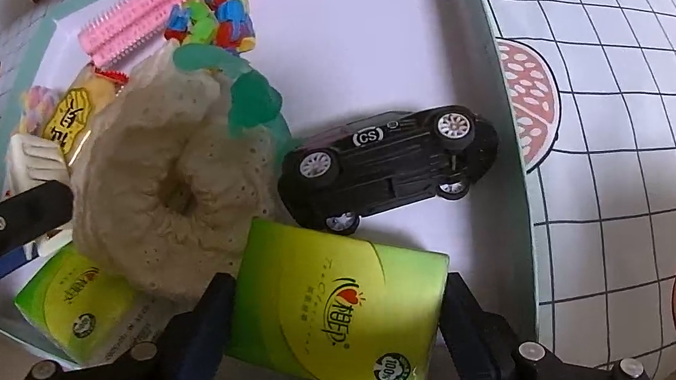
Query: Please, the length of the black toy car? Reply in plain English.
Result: Tip to tip, the black toy car measures about 7.3 centimeters.
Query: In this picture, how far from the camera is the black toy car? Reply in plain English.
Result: The black toy car is at a depth of 11.2 centimeters.
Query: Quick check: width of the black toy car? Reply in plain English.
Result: The black toy car is roughly 3.2 centimeters across.
